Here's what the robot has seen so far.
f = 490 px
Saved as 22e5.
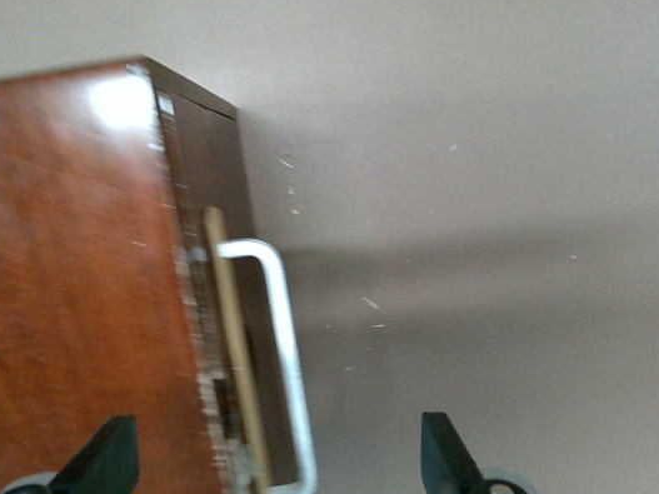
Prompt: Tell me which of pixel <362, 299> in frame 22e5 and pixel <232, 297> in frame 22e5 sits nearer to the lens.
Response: Comparing how far pixel <362, 299> in frame 22e5 and pixel <232, 297> in frame 22e5 are from the camera, the nearer is pixel <232, 297> in frame 22e5.

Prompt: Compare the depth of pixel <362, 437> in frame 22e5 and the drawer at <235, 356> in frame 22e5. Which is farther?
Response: Of pixel <362, 437> in frame 22e5 and the drawer at <235, 356> in frame 22e5, the more distant from the viewpoint is pixel <362, 437> in frame 22e5.

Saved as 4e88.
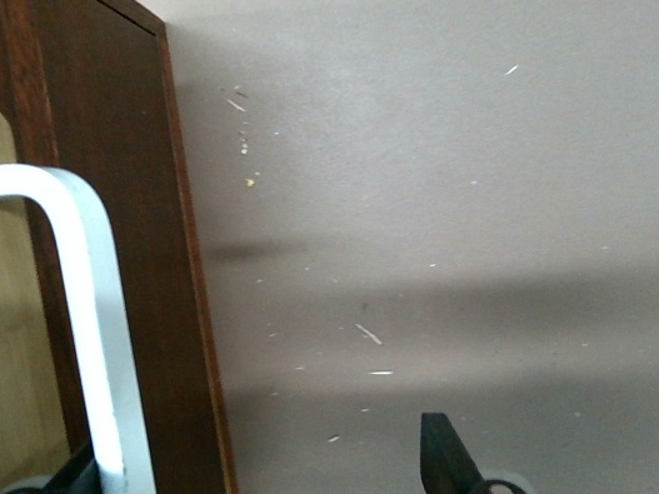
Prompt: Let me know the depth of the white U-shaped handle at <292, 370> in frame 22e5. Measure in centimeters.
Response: The white U-shaped handle at <292, 370> in frame 22e5 lies at roughly 27.6 cm from the camera.

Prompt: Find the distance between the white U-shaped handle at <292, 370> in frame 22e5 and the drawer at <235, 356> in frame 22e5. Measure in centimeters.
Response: The distance separating the white U-shaped handle at <292, 370> in frame 22e5 and the drawer at <235, 356> in frame 22e5 is roughly 3.5 cm.

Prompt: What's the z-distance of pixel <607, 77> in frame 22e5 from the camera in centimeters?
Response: The depth of pixel <607, 77> in frame 22e5 is 39.8 cm.

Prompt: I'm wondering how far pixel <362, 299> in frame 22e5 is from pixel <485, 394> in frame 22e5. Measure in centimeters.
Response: The distance separating pixel <485, 394> in frame 22e5 and pixel <362, 299> in frame 22e5 is roughly 14.6 cm.

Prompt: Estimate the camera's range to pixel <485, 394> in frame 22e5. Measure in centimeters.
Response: Looking through the camera, pixel <485, 394> in frame 22e5 is about 44.8 cm away.

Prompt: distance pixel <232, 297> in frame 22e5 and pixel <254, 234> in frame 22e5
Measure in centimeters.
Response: Measured in 3D, the distance from pixel <232, 297> in frame 22e5 to pixel <254, 234> in frame 22e5 is 14.9 cm.

